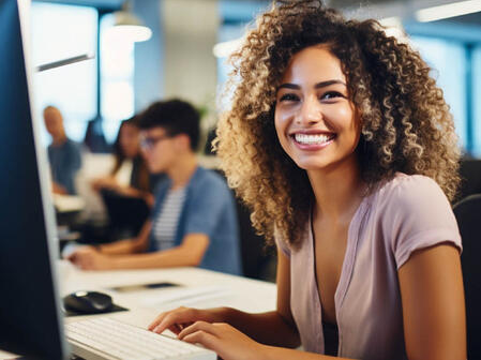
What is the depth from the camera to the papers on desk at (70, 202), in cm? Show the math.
Edge pixels: (53, 202), (84, 205)
Real size parallel to the image plane ≈ 18.4 cm
Apparent size = √((84 − 53)² + (205 − 202)²) = 31 px
Focal length ≈ 630 px
Distance from the camera = focal length × real size / apparent size = 630 × 18.4 / 31 = 373.9 cm
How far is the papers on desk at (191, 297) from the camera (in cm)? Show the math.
Edge pixels: (141, 301), (231, 293)
Real size parallel to the image plane ≈ 25.5 cm
Apparent size = √((231 − 141)² + (301 − 293)²) = 90 px
Distance from the camera = focal length × real size / apparent size = 630 × 25.5 / 90 = 178.5 cm
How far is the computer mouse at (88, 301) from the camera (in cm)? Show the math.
Edge pixels: (63, 303), (113, 302)
Real size parallel to the image plane ≈ 11.7 cm
Apparent size = √((113 − 63)² + (303 − 302)²) = 50 px
Distance from the camera = focal length × real size / apparent size = 630 × 11.7 / 50 = 147.4 cm
